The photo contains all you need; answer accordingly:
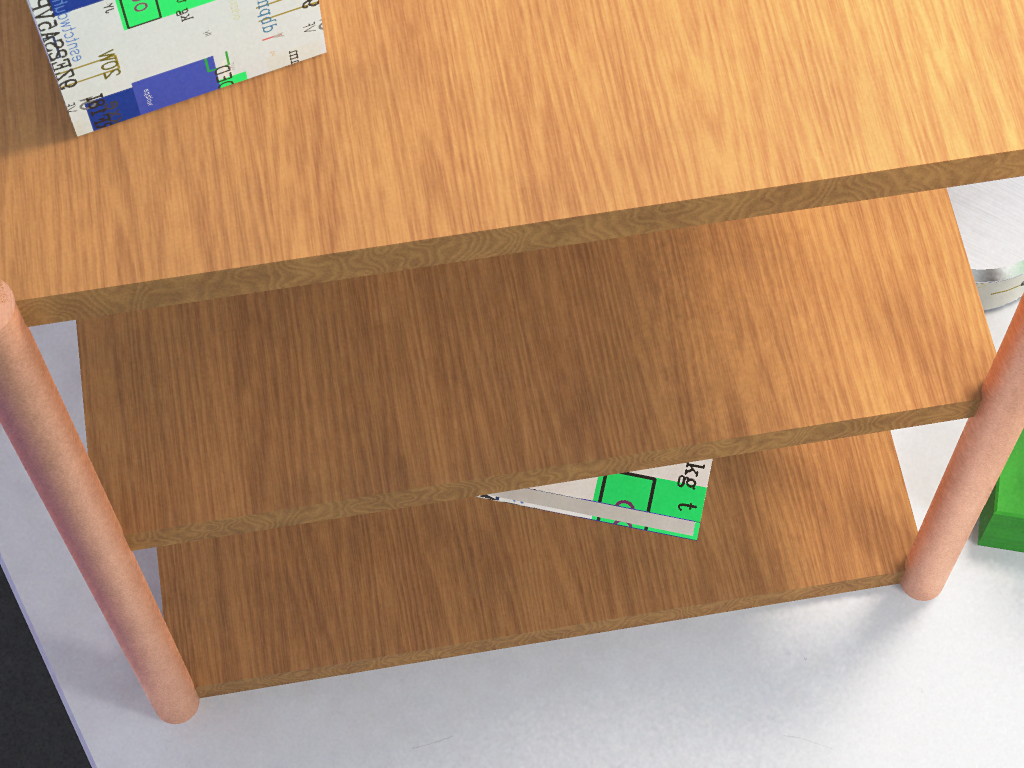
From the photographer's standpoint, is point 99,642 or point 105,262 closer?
point 105,262

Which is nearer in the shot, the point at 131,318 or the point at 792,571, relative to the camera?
the point at 131,318

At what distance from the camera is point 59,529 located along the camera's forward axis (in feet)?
2.220

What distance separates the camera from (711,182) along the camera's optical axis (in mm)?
570

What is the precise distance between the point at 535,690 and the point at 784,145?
0.354m

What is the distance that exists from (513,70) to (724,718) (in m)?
0.363

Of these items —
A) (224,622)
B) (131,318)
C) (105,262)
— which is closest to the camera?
(105,262)

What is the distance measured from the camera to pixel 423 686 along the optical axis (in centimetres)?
86.7

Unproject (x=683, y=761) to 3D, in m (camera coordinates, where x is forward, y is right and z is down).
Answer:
(0.852, 0.069, 0.152)

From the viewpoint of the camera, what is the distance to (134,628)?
757 mm

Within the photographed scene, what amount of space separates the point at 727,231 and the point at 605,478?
0.153 metres

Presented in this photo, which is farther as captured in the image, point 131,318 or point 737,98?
point 131,318

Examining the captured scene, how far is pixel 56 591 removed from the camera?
2.908 feet

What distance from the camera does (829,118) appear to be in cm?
57.9

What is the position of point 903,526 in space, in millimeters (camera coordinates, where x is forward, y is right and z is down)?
(880, 163, 59)

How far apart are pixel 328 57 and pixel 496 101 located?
0.049 meters

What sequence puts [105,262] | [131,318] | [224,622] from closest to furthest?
[105,262] < [131,318] < [224,622]

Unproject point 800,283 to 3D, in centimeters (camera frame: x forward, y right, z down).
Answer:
(74.4, 10.2, -3.5)

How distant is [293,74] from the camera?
587 mm

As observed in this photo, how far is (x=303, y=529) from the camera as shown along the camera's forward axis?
0.882 meters

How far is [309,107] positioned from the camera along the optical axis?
0.582 m

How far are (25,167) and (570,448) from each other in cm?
22.3

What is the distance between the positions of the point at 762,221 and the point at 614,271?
5.7cm
